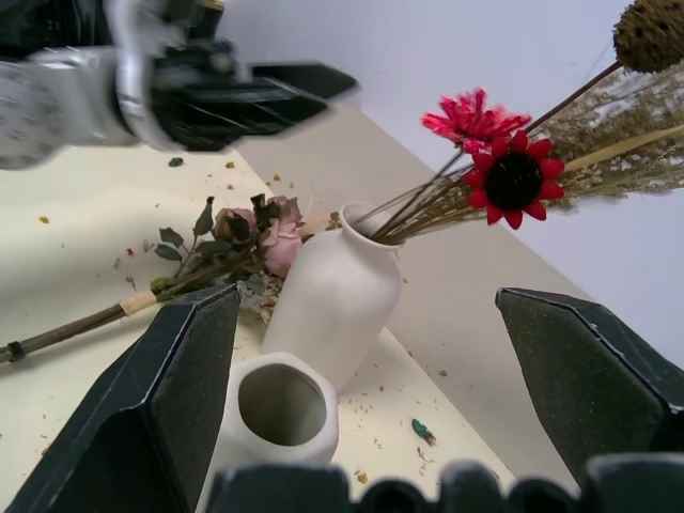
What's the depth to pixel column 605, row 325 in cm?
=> About 7 cm.
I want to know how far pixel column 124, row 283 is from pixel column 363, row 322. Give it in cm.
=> About 20 cm.
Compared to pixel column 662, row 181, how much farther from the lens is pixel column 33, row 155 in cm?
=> About 5 cm.
